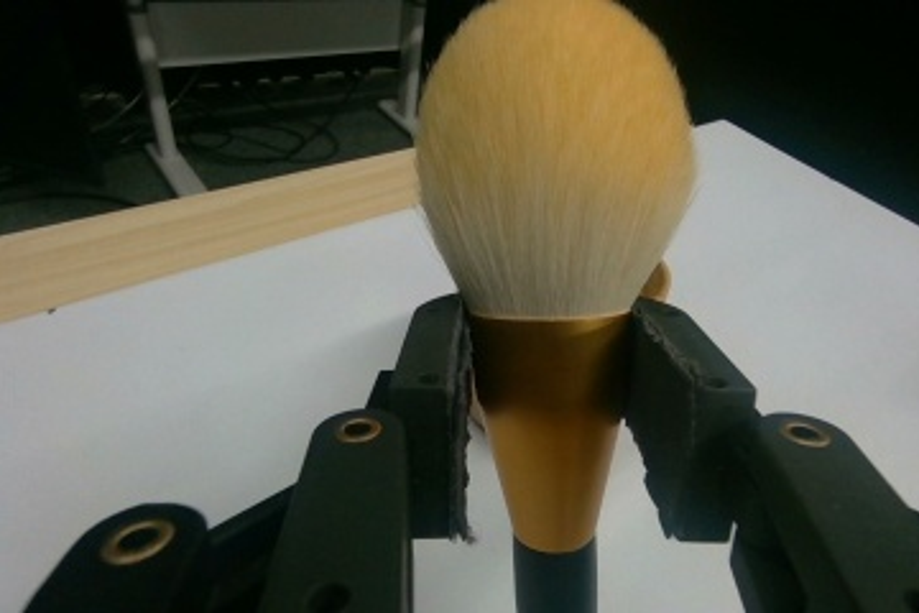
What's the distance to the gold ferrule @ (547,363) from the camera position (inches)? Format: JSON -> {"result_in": 3.4}
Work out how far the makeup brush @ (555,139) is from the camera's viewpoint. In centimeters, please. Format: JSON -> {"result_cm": 7.5}
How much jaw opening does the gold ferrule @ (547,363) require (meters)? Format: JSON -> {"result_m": 0.021}
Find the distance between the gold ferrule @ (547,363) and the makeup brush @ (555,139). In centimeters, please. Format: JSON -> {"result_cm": 3.3}
